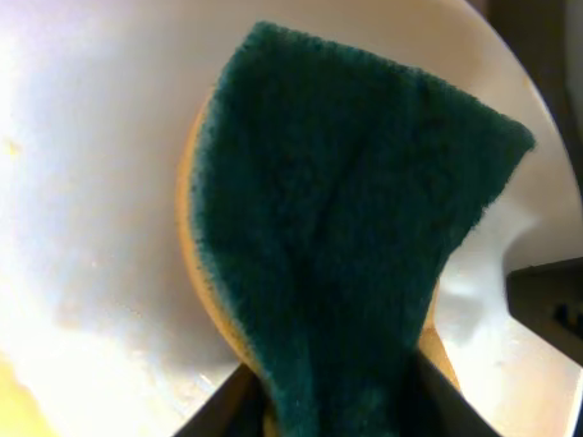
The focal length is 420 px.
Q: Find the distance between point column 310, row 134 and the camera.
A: Approx. 0.093 m
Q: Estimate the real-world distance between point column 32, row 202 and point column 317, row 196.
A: Approx. 0.066 m
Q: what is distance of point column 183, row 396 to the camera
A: Approx. 0.111 m
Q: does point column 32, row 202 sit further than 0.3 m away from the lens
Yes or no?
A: No
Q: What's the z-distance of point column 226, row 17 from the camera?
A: Approx. 0.105 m
